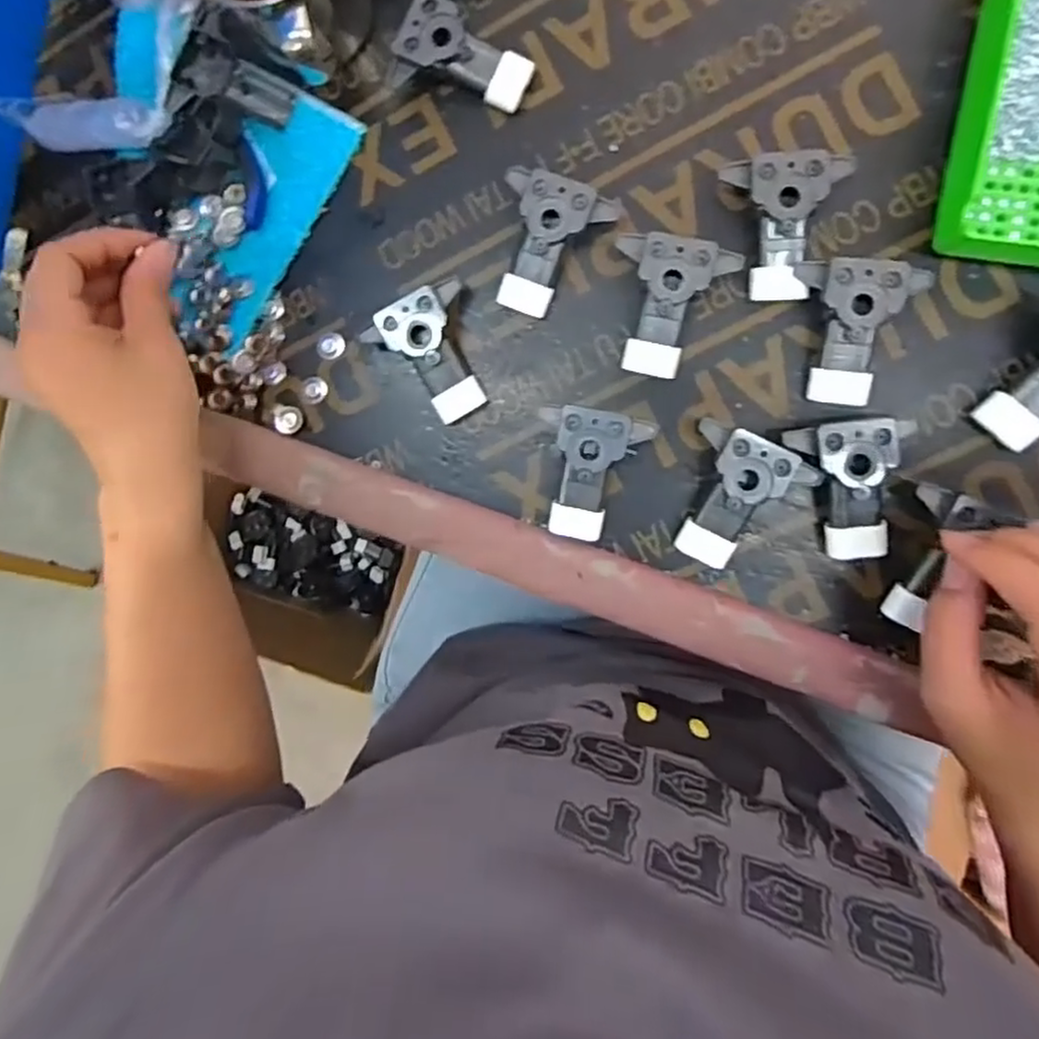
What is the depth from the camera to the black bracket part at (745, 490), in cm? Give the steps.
Opposite edges: (766, 439), (705, 566)
Actual size across the view ≈ 6.8 cm
Apparent size = sqrt((766 - 705)^2 + (566 - 439)^2) = 141 px
Focal length ≈ 690 px
Distance from the camera = focal length * actual size / apparent size = 690 * 6.8 / 141 = 33.3 cm
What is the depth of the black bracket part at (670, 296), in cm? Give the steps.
Opposite edges: (670, 233), (670, 379)
Actual size across the view ≈ 7.1 cm
Apparent size = 379 - 233 = 146 px
Distance from the camera = focal length * actual size / apparent size = 690 * 7.1 / 146 = 33.6 cm
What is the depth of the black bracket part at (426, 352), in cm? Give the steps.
Opposite edges: (402, 297), (470, 416)
Actual size across the view ≈ 7.0 cm
Apparent size = sqrt((470 - 402)^2 + (416 - 297)^2) = 137 px
Distance from the camera = focal length * actual size / apparent size = 690 * 7.0 / 137 = 35.3 cm
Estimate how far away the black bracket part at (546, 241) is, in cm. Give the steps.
Opposite edges: (539, 167), (539, 319)
Actual size across the view ≈ 7.6 cm
Apparent size = 319 - 167 = 152 px
Distance from the camera = focal length * actual size / apparent size = 690 * 7.6 / 152 = 34.5 cm
